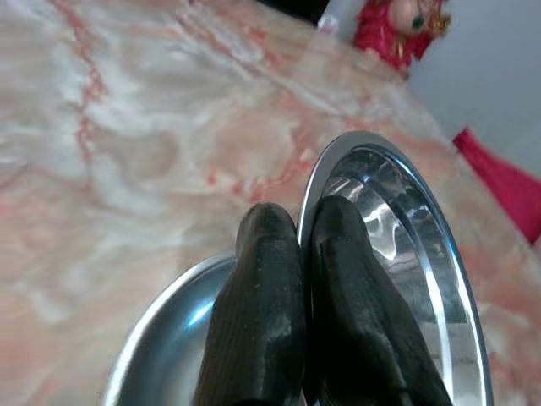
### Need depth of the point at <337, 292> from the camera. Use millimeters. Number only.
64

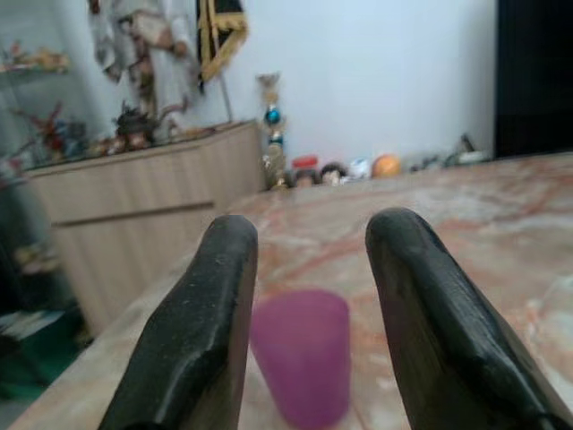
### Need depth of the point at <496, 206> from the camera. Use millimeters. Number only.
579

